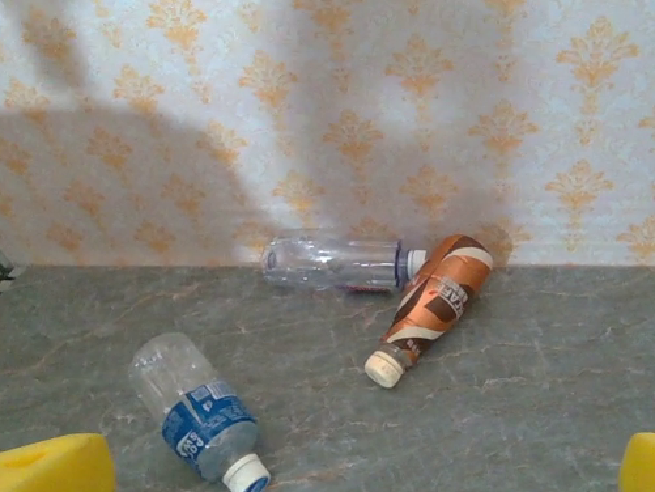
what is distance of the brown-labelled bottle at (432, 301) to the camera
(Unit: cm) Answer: 46.1cm.
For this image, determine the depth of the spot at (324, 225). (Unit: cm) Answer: 58.3cm.
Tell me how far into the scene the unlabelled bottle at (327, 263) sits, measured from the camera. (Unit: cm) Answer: 55.6cm.
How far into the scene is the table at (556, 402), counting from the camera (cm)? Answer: 41.0cm.
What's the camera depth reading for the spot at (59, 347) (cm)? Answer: 59.7cm.
